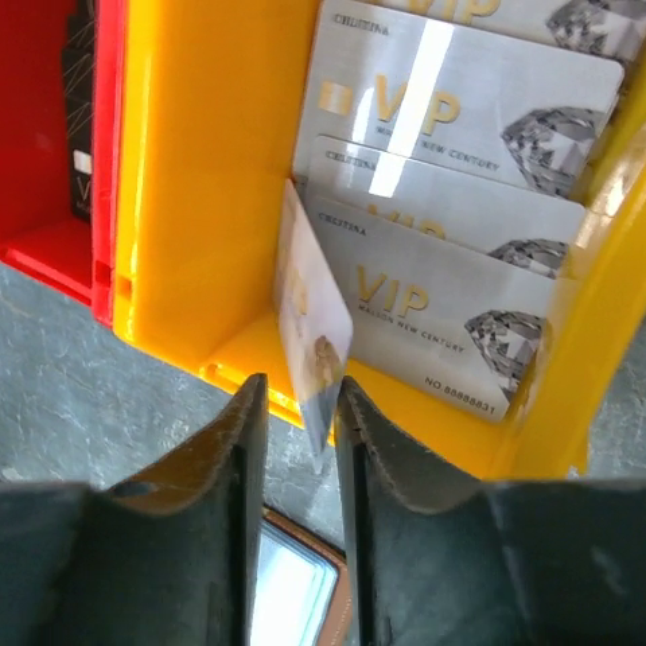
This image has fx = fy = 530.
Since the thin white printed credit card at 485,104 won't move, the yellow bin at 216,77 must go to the right in the image to meet it.
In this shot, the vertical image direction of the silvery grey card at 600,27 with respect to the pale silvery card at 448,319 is up.
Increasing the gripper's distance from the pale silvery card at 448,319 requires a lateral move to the left.
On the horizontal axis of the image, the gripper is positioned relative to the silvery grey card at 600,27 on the left.
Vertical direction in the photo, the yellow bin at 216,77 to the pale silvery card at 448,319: down.
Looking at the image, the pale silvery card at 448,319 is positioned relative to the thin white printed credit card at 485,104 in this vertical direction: down.
